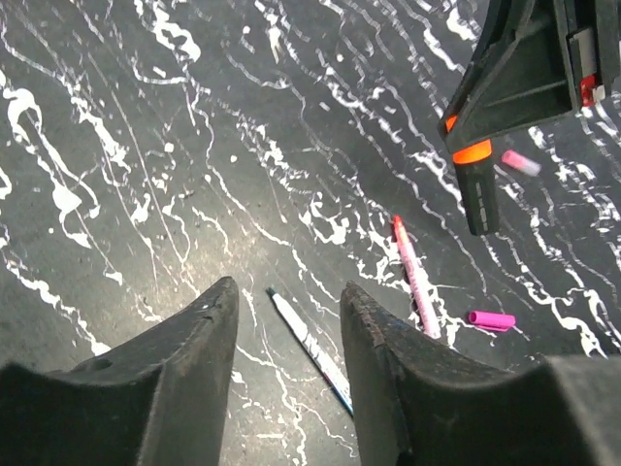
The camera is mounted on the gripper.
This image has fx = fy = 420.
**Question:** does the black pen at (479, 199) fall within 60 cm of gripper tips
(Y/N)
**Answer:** Y

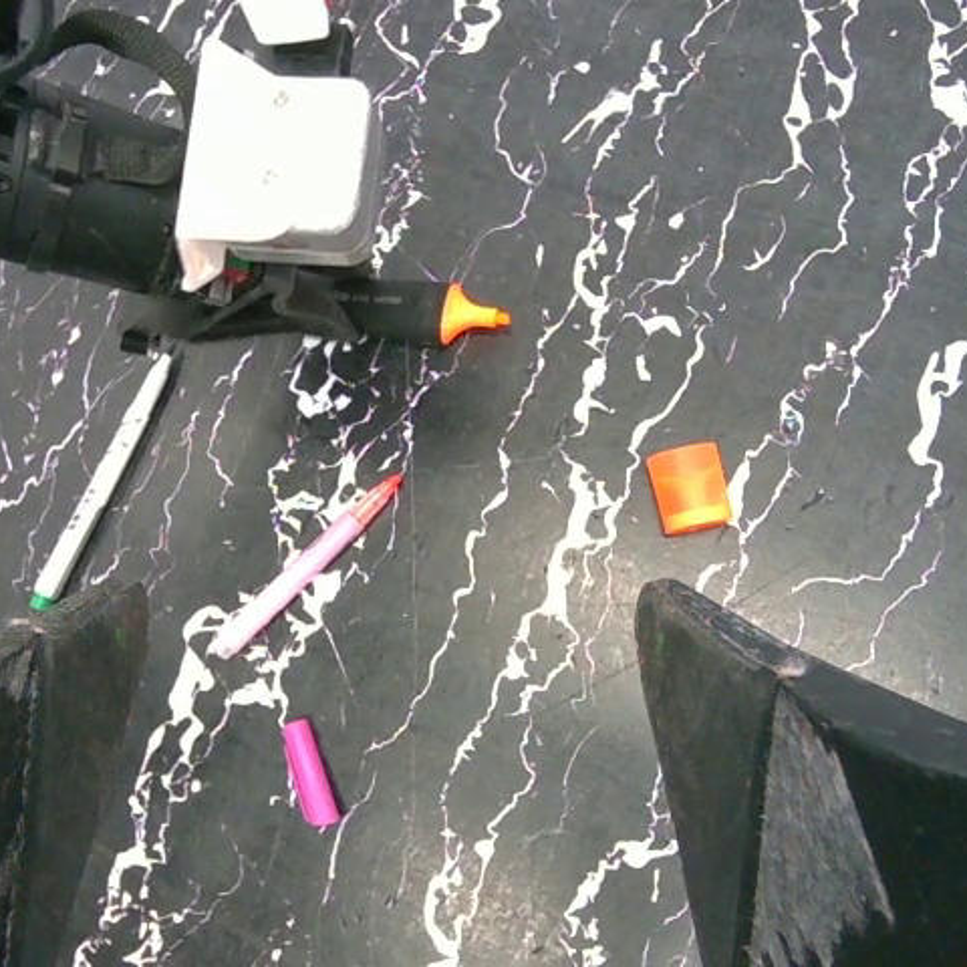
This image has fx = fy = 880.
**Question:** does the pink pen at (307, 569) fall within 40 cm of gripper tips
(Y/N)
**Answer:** Y

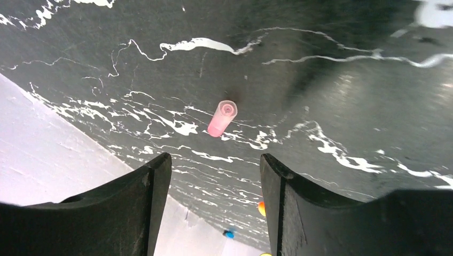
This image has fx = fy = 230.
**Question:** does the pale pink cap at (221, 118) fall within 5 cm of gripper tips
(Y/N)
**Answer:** Y

